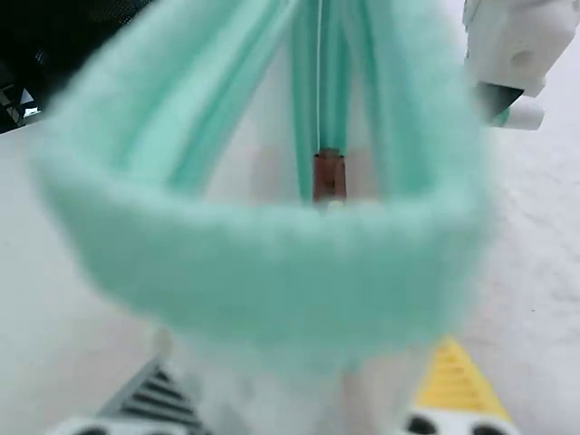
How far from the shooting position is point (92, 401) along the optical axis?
232 millimetres

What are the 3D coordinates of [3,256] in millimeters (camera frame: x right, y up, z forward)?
(-217, -31, 310)

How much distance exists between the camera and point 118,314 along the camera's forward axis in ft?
0.880

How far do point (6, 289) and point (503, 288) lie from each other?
33.5 centimetres

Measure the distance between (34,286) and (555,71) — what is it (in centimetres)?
50.6

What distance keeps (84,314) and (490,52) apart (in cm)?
28.1

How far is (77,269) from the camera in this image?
0.972 feet

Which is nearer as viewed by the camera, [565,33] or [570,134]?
[565,33]

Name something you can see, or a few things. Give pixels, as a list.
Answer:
- pouch (263, 272)

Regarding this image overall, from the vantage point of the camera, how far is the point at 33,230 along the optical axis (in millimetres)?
326

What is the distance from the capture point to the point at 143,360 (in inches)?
9.58

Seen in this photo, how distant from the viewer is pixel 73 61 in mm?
540

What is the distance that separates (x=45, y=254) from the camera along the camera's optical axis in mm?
309

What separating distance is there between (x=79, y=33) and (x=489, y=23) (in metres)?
0.495

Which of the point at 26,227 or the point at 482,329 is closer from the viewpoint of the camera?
the point at 482,329

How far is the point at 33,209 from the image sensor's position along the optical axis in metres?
0.341

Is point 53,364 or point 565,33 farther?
point 53,364

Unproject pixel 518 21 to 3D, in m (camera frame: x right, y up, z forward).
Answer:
(0.101, 0.086, 0.181)
